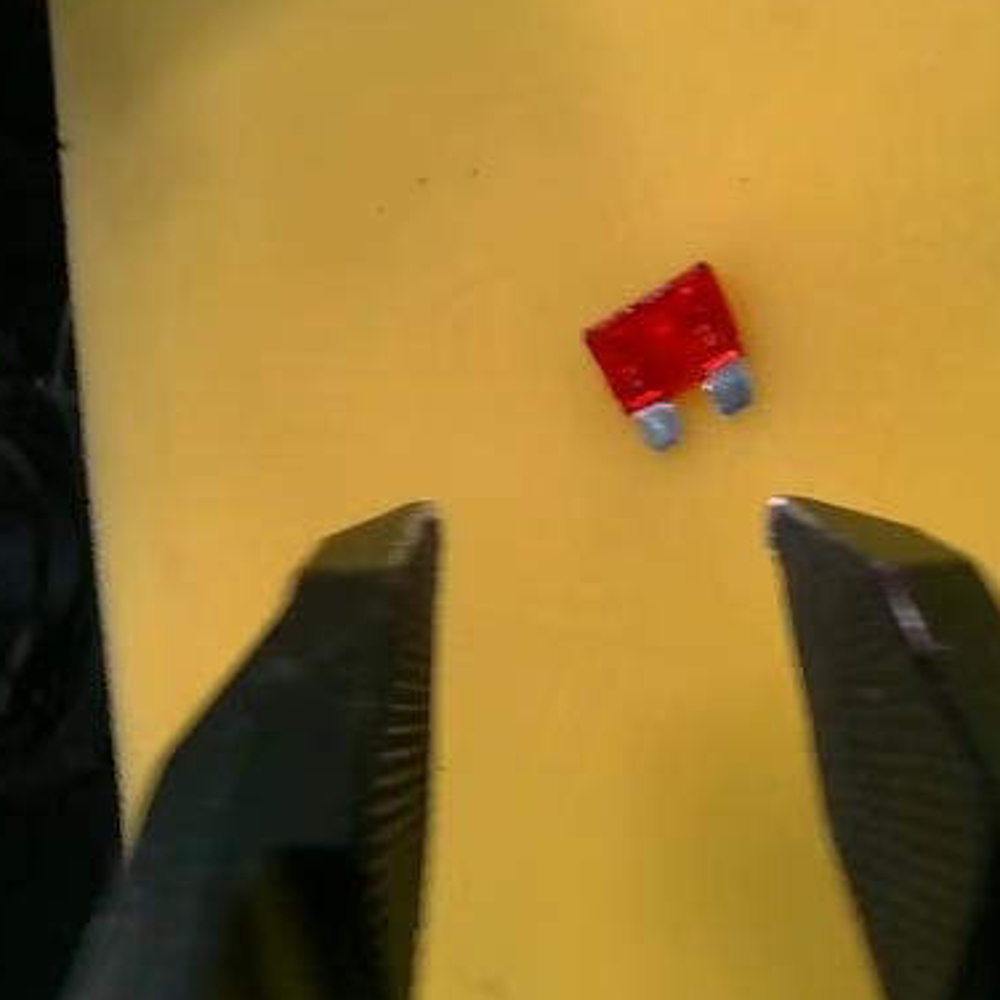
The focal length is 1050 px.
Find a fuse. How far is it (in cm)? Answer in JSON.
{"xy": [666, 339], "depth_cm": 13.5}
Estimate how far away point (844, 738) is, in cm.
8.3
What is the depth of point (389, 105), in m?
0.18
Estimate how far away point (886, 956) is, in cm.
7.5
